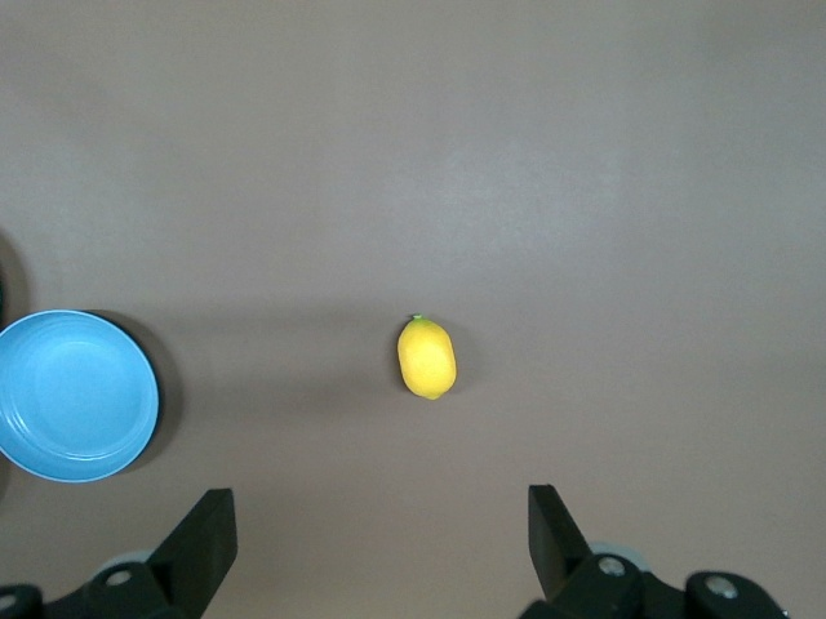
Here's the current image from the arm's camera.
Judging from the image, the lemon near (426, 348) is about 9.3 centimetres long.
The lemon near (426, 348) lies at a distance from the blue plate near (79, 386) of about 40.5 centimetres.
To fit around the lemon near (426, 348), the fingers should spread 5.7 centimetres.
